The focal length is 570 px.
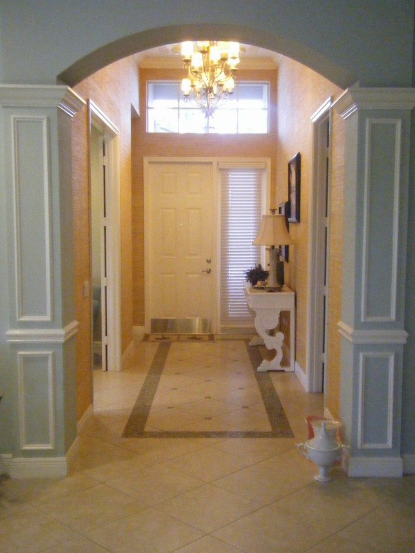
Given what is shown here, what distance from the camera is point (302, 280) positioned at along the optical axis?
5.42 meters

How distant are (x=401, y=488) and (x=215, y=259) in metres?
4.72

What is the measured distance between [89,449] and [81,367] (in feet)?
1.86

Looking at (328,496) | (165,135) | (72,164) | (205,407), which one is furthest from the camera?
(165,135)

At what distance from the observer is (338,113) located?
363cm

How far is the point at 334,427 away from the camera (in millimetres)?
3404

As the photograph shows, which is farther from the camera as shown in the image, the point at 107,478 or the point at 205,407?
the point at 205,407

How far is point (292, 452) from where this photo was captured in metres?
3.77

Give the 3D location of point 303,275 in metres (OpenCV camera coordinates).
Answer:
(0.90, -0.01, 5.38)

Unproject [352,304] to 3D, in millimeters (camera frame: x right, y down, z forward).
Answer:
(844, 165, 3336)

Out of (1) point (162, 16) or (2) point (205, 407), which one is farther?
(2) point (205, 407)

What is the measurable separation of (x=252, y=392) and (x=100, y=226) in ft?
7.13

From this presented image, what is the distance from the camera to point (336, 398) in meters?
3.94

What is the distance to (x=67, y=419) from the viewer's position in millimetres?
3438

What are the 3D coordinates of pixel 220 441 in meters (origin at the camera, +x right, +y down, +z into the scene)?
(0.09, 1.15, 3.96)

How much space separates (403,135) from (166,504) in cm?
242

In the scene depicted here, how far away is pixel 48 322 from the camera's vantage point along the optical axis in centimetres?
332

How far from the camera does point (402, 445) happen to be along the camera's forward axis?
11.3ft

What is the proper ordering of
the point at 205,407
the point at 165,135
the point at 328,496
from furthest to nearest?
the point at 165,135 > the point at 205,407 > the point at 328,496

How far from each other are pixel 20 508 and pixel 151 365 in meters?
3.08

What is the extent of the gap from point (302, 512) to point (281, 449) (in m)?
0.86

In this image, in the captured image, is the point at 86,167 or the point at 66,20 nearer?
the point at 66,20

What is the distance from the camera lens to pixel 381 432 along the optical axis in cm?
337
